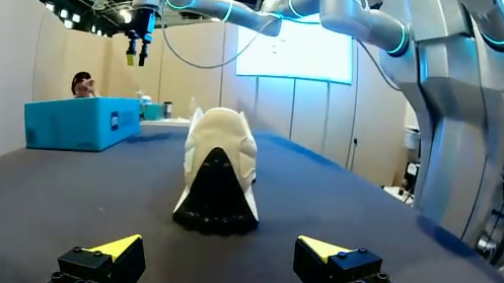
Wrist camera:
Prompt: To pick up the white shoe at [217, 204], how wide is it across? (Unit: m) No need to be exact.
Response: Looks like 0.07 meters.

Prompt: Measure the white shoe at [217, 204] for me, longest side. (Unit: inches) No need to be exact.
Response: 5 inches.

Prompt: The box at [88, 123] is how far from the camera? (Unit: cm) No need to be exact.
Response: Roughly 47 centimeters from the viewpoint.

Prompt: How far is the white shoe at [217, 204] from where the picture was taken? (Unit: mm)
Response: 205 millimeters or so.

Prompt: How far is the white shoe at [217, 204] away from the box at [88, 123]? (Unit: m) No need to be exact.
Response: They're about 0.44 meters apart.

